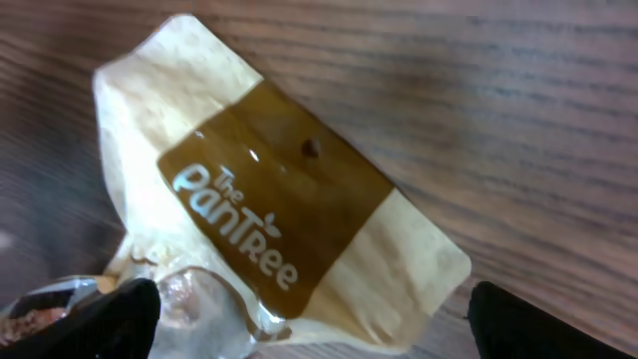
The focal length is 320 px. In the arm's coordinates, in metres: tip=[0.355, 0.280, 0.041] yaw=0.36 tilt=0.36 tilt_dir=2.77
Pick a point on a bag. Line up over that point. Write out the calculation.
Bag: at (279, 219)
Spot straight below the gripper: (339, 251)
Offset right in the picture ≈ -0.021 m
Offset up in the picture ≈ 0.013 m
Picture right, in the arm's axes = (cos(yaw), sin(yaw)) = (cos(0.36), sin(0.36)) = (0.936, 0.352)
Picture up, in the arm's axes = (-sin(yaw), cos(yaw)) = (-0.352, 0.936)
Move = offset right × picture right + offset up × picture up = -0.021 × (0.936, 0.352) + 0.013 × (-0.352, 0.936) = (-0.024, 0.005) m
New position = tip + move = (0.355, 0.280) + (-0.024, 0.005) = (0.331, 0.285) m
Distance to move = √((-0.024)² + 0.005²) = 0.025 m
Lined up to begin with (within 0.02 m)? 0.025 ≥ 0.02, so no
